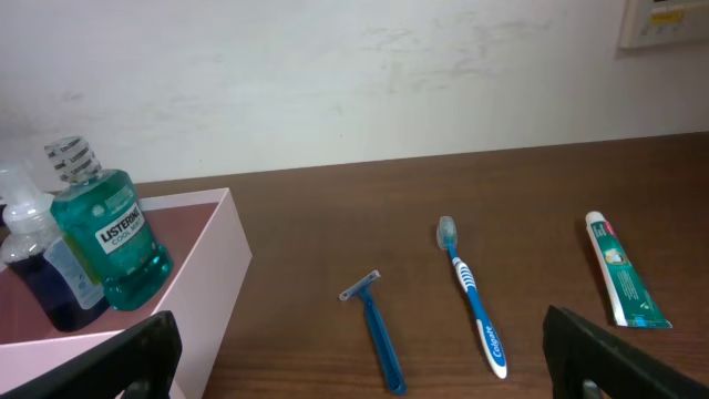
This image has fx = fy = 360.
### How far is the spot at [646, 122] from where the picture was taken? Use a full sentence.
The camera sees the spot at [646, 122] at a depth of 568 millimeters.

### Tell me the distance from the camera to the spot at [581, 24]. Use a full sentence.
Relative to the camera, the spot at [581, 24] sits at a depth of 507 millimeters.

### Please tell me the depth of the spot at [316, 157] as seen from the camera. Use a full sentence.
From the viewpoint of this photo, the spot at [316, 157] is 643 millimeters away.

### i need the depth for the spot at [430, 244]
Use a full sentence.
The camera is separated from the spot at [430, 244] by 405 millimeters.

